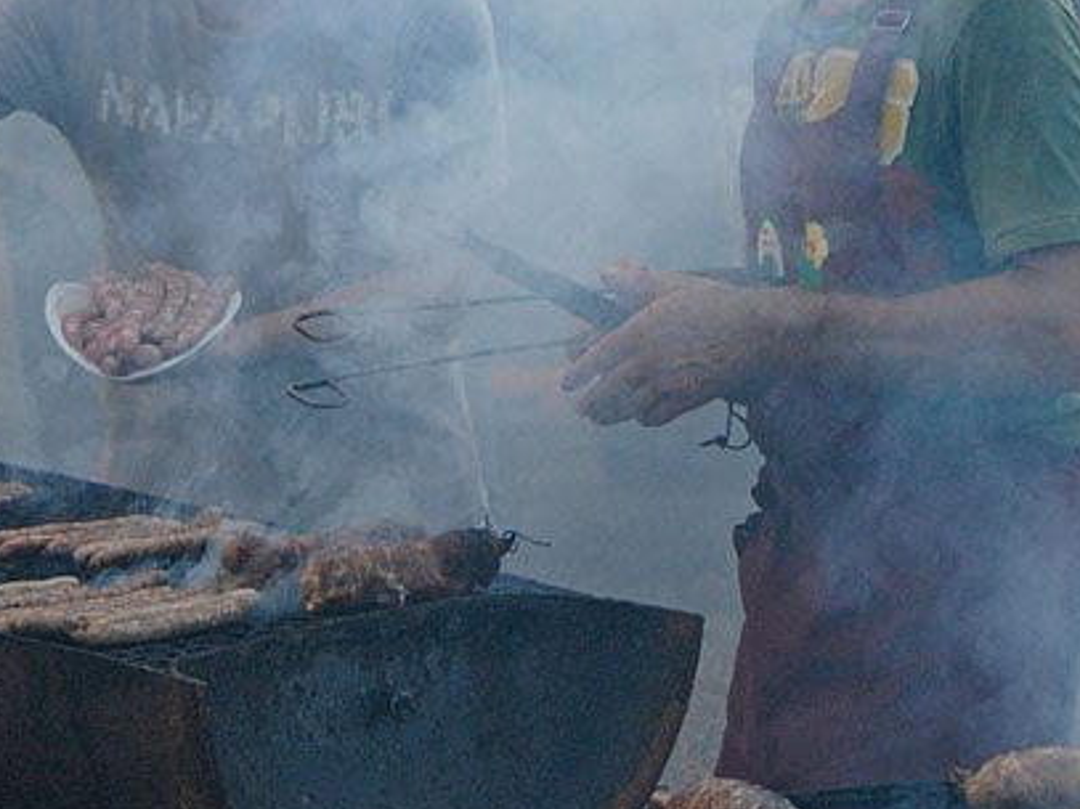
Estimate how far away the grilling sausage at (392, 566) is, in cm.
306.1
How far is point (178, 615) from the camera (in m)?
3.002
